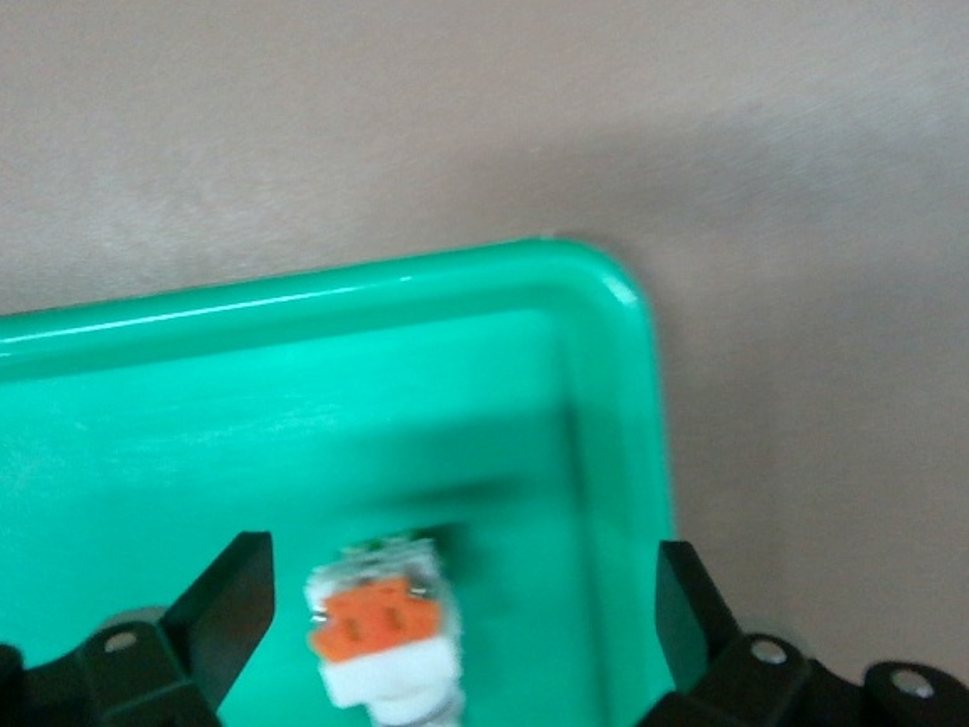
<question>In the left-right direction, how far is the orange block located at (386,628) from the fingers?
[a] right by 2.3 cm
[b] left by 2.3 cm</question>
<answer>[b]</answer>
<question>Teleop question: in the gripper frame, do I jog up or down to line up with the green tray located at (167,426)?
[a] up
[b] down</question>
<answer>[a]</answer>
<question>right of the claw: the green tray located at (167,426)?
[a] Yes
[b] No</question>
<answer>[b]</answer>
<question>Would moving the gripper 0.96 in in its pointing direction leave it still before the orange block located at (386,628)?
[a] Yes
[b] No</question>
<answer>[b]</answer>
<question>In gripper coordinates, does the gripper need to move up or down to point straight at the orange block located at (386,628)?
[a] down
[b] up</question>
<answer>[a]</answer>
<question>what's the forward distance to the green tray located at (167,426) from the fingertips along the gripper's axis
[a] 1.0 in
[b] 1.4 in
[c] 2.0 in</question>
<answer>[b]</answer>
